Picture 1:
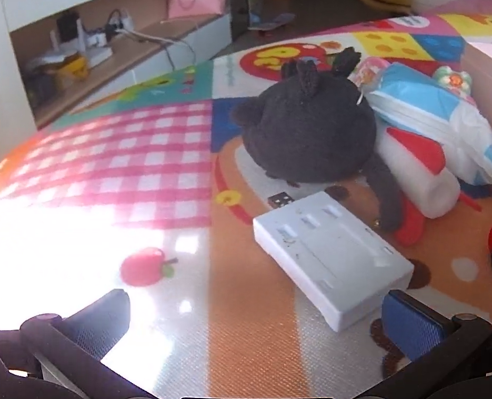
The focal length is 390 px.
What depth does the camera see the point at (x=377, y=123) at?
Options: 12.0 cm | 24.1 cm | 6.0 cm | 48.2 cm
24.1 cm
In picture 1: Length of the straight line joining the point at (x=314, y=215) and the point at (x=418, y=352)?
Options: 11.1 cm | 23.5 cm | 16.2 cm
11.1 cm
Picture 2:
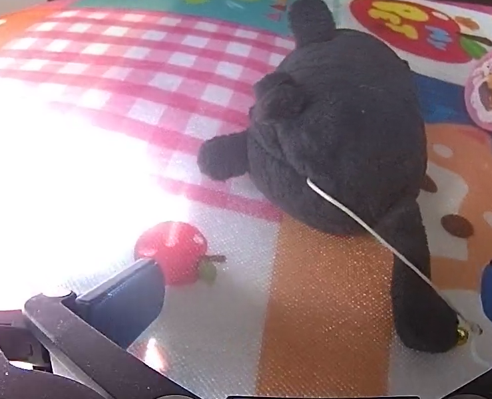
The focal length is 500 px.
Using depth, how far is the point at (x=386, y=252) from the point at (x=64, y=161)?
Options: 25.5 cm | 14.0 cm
14.0 cm
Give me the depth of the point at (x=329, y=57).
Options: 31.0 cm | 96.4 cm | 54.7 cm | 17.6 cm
17.6 cm
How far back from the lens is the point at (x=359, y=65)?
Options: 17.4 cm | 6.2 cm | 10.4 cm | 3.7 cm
17.4 cm
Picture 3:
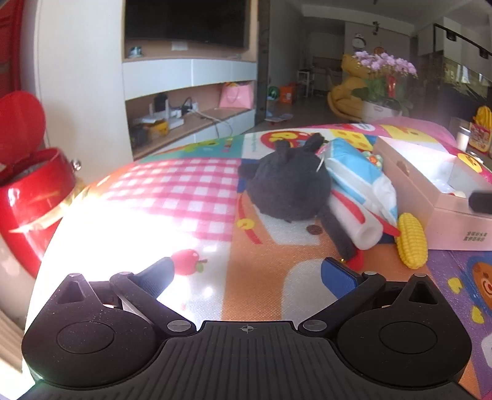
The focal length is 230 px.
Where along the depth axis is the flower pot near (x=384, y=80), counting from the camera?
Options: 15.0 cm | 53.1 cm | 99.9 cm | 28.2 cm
99.9 cm
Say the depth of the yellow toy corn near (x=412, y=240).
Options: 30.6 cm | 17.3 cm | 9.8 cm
17.3 cm
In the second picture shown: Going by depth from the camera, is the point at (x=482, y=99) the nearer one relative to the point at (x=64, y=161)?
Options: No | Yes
No
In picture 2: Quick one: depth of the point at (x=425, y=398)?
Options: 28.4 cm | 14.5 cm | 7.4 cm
14.5 cm
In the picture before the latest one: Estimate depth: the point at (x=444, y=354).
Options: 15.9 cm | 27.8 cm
15.9 cm
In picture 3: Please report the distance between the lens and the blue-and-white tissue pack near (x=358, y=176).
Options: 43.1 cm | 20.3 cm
20.3 cm
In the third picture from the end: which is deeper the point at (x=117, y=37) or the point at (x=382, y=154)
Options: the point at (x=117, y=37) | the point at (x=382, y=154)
the point at (x=117, y=37)
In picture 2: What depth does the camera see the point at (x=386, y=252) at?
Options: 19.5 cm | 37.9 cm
19.5 cm
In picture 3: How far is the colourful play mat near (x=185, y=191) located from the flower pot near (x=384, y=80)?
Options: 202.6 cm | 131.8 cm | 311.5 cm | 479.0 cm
131.8 cm
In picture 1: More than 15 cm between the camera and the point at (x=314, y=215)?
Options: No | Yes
Yes
